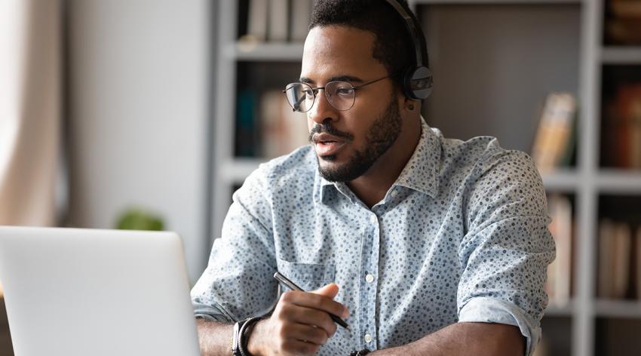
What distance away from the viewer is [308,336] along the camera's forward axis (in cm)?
228

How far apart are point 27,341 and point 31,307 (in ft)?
0.18

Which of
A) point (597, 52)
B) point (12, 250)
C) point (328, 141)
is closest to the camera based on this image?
point (12, 250)

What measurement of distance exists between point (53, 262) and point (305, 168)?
130 cm

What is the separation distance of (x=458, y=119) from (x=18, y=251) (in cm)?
392

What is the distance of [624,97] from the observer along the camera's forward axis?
5421 mm

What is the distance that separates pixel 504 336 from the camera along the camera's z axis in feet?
8.05

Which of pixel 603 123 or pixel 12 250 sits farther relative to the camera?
pixel 603 123

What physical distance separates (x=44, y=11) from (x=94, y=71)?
0.43 m

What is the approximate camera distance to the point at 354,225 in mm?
3024

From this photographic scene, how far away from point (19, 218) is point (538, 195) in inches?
123

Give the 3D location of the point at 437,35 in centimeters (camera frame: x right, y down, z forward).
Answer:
(42, -51, 576)

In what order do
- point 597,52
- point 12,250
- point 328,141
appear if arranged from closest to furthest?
point 12,250 < point 328,141 < point 597,52

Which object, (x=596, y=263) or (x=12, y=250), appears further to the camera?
(x=596, y=263)

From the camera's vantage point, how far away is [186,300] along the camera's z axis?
6.43 feet

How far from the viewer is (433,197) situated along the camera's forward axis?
2.93 meters

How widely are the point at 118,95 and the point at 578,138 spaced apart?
5.72 feet

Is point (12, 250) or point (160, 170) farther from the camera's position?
point (160, 170)

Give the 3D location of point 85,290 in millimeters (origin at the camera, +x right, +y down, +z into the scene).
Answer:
(-286, 136, 1951)

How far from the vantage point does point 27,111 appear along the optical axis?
5.58m

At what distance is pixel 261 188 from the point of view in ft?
10.4

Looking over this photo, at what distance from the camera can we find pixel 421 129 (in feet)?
10.3

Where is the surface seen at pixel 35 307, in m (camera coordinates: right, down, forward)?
(-0.36, 0.16, 2.01)
